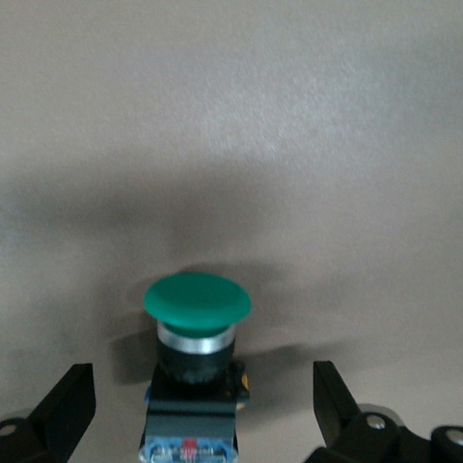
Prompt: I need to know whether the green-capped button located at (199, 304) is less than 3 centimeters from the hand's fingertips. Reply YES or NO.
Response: NO.

